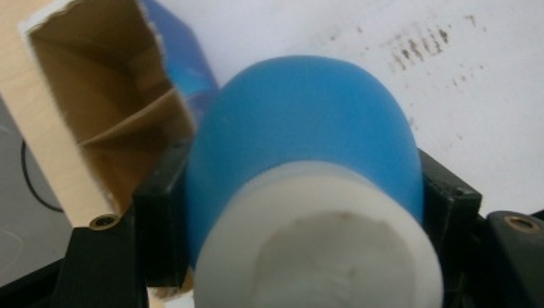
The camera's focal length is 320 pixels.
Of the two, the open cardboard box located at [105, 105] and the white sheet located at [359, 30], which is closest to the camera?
the open cardboard box

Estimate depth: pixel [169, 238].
7.6 cm

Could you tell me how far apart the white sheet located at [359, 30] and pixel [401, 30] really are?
4.7 cm

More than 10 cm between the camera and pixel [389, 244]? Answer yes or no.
no

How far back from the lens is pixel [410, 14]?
37.6 cm

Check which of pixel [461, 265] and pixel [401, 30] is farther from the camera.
pixel [401, 30]

